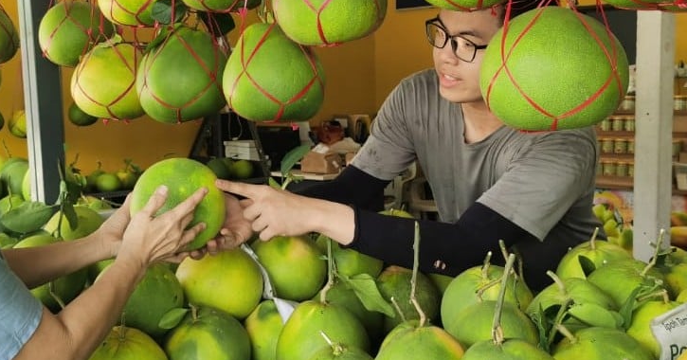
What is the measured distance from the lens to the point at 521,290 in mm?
1368

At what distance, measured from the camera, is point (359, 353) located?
1.16 m

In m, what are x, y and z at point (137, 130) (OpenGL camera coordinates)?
(-1.75, 0.42, -7.38)

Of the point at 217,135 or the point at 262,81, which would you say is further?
the point at 217,135

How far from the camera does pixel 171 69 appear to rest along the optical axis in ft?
5.39

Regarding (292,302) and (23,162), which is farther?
(23,162)

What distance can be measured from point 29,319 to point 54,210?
743mm

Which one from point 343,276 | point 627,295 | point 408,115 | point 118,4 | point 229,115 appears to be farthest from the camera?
point 229,115

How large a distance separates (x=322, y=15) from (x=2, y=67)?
5.51 m

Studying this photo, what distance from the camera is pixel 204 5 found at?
163 cm

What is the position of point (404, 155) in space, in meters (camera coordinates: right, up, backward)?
(0.17, 0.07, -2.43)

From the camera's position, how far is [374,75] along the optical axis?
372 inches

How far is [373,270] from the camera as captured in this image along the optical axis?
1619 mm

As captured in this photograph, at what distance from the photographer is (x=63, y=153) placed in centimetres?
245

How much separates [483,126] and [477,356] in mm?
1367

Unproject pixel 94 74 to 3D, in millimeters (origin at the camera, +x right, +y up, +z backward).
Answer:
(-518, 219, -1812)

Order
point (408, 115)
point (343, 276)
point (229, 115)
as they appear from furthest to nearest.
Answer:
point (229, 115) > point (408, 115) > point (343, 276)

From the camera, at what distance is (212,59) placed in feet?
5.58

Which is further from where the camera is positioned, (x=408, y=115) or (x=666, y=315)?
(x=408, y=115)

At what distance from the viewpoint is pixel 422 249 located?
1633mm

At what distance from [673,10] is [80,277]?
109 centimetres

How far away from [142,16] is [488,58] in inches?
36.7

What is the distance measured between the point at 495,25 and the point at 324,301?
0.77 metres
